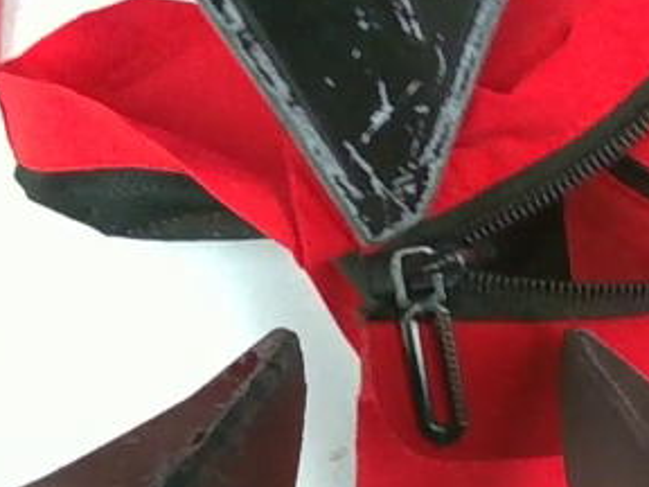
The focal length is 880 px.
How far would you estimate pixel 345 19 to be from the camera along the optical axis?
0.131 metres

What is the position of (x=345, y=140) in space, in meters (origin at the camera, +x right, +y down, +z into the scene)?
(0.004, -0.017, 0.142)

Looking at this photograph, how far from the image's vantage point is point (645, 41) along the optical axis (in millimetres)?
154

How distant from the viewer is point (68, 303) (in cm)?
31.3

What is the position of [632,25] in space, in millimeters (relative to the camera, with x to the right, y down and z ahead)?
(56, -40, 154)

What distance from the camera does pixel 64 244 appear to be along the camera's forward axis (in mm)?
318

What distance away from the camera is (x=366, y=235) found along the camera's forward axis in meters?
0.154

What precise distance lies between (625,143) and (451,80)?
38 millimetres

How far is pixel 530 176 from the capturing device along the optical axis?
153 millimetres

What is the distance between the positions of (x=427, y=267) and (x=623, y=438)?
6.6 cm

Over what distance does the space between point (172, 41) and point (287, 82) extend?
0.162 m

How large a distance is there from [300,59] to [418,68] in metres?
0.019

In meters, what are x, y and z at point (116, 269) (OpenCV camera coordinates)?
(-0.072, 0.009, 0.318)

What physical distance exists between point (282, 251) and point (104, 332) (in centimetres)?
6.8

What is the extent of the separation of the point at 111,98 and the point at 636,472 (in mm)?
221

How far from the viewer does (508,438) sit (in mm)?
165

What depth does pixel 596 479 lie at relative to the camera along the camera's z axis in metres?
0.110

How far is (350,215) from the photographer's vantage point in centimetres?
15.1
